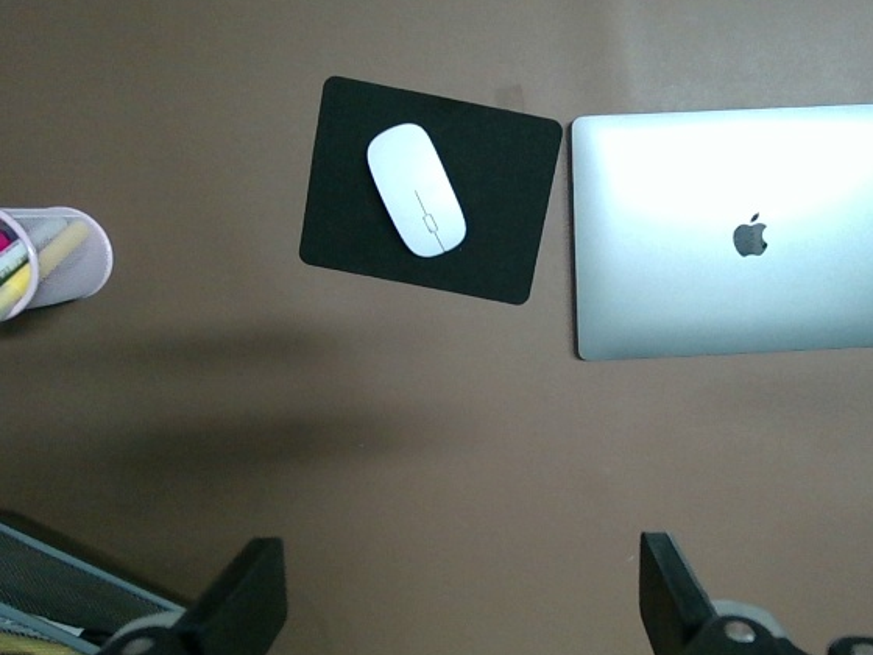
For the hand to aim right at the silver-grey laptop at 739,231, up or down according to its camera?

Up, in the camera frame.

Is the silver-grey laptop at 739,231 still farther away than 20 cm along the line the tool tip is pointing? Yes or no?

yes

